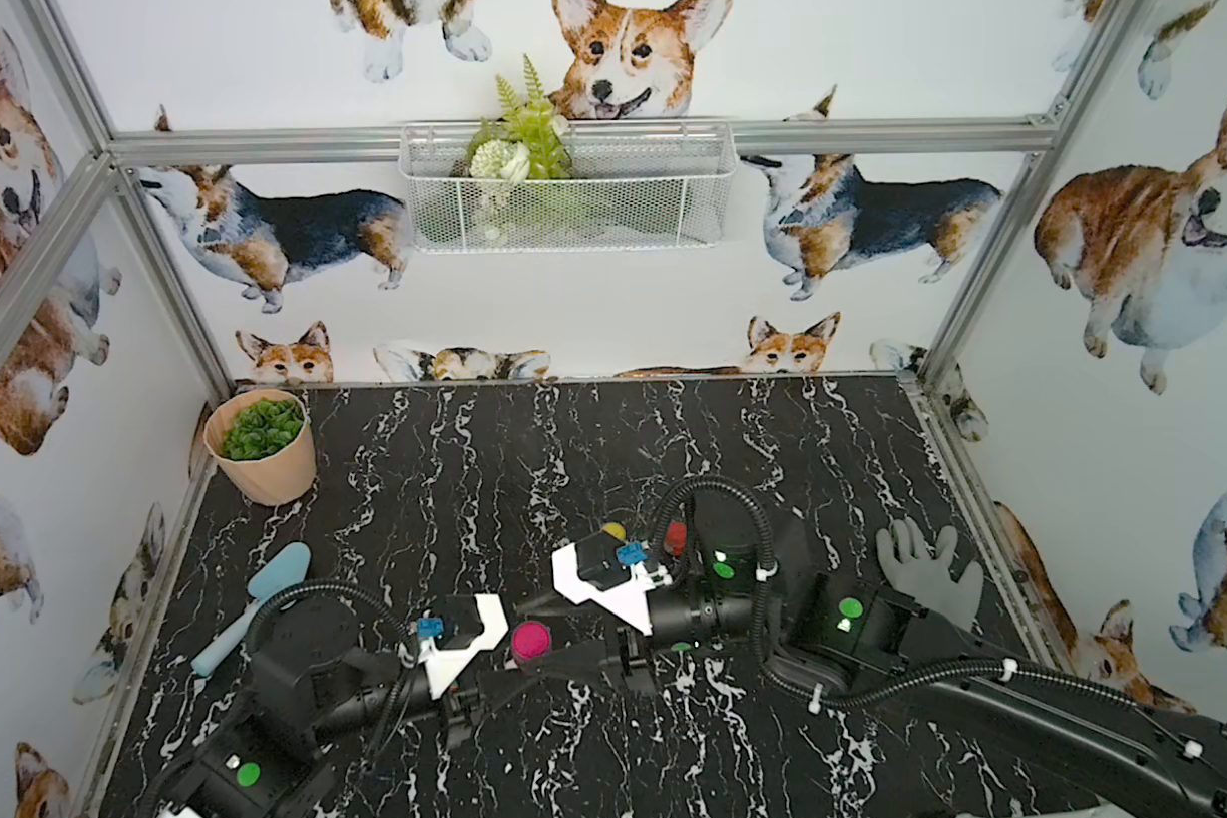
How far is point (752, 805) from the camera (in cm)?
82.5
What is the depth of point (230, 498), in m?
1.094
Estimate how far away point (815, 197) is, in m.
1.051
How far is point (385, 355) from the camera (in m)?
1.260
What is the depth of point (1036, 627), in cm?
99.8
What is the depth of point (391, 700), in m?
0.570
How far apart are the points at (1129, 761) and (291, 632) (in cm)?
52.3
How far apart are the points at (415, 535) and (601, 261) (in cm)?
48.9
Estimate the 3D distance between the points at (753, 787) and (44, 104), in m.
1.108
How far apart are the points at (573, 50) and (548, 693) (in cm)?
77.0
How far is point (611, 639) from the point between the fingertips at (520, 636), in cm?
8.9
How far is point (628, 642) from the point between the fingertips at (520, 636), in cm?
9.7
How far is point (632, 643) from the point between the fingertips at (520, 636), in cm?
10.0
